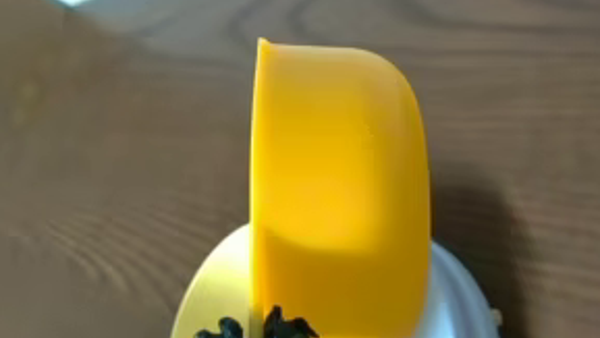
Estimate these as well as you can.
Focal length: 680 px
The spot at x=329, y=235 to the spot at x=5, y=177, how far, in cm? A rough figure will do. The distance is about 91cm.
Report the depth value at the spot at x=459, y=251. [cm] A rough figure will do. Roughly 34cm.
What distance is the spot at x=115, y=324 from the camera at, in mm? I'd say 550mm.
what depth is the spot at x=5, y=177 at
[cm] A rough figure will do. Its depth is about 91cm.
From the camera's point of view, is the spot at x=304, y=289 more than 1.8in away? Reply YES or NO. YES.
